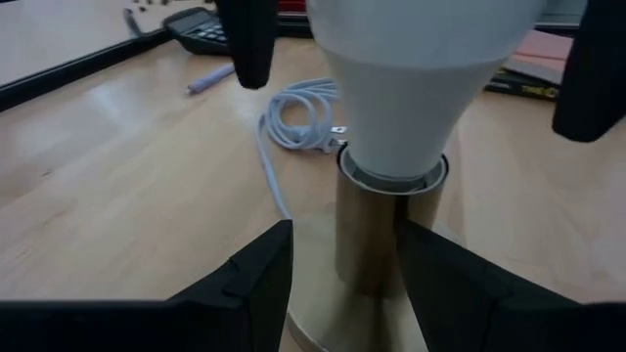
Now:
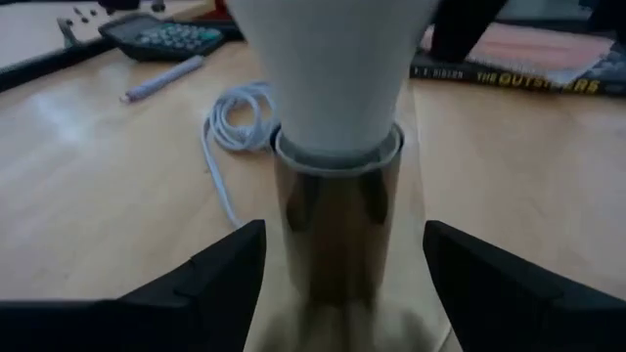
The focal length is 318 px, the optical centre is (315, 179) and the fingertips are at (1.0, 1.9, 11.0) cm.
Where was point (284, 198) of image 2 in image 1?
[341, 205]
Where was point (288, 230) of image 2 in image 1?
[340, 230]
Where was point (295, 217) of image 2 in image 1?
[348, 222]
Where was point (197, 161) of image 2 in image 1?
[251, 155]
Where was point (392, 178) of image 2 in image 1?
[435, 198]
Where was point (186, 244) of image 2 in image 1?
[243, 235]
